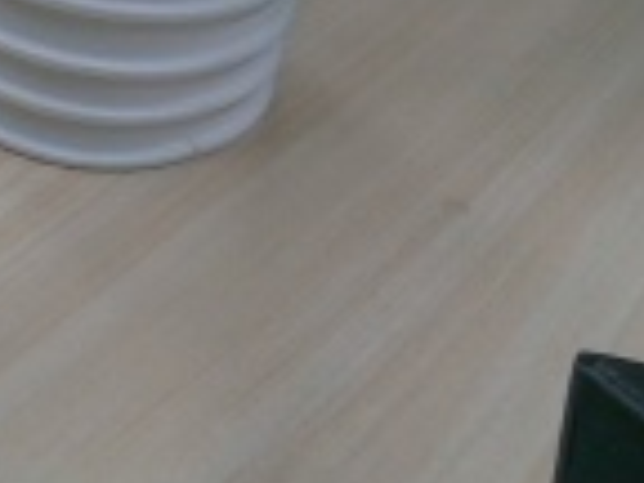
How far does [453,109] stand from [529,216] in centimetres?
4.0

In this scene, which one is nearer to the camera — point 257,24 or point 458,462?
point 458,462

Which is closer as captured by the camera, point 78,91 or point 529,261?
point 78,91

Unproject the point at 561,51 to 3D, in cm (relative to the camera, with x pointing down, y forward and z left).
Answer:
(-5.2, 30.1, -6.4)

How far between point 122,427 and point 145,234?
0.162ft

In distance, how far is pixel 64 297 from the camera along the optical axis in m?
0.18

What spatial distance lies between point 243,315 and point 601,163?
11.4 cm

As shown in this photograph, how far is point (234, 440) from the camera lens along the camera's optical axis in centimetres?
16.6

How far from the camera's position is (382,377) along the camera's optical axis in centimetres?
18.6

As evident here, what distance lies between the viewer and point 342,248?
0.691 ft

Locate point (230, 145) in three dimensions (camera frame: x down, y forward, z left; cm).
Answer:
(-2.2, 22.6, 2.2)

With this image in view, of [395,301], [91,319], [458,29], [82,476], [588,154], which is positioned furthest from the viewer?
[458,29]

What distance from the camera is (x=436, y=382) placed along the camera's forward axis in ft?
0.62

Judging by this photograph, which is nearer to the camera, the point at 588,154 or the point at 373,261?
the point at 373,261

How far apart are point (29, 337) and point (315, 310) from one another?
5.7cm

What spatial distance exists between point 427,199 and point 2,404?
11.3cm

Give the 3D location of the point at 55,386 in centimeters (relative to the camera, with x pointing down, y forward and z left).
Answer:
(2.5, 16.3, 4.6)

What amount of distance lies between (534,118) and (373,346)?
102 mm

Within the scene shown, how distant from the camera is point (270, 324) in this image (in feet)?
0.62

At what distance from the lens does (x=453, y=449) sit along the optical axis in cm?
17.9

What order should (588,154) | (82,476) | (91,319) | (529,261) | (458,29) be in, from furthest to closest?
(458,29) → (588,154) → (529,261) → (91,319) → (82,476)

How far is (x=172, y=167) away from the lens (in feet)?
0.71

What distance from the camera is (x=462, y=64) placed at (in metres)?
0.28
